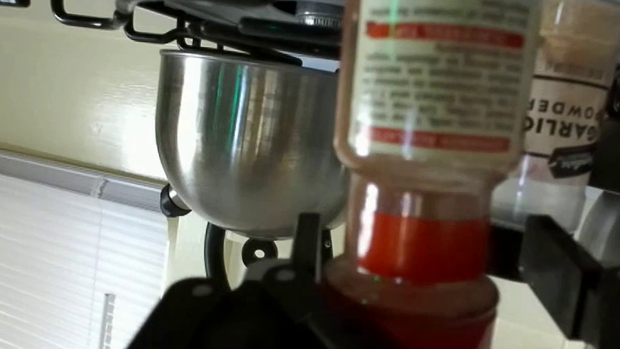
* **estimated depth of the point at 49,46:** 110.4 centimetres
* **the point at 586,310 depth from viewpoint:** 12.5 centimetres
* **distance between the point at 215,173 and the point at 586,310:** 27.5 centimetres
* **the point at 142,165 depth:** 100.2 centimetres
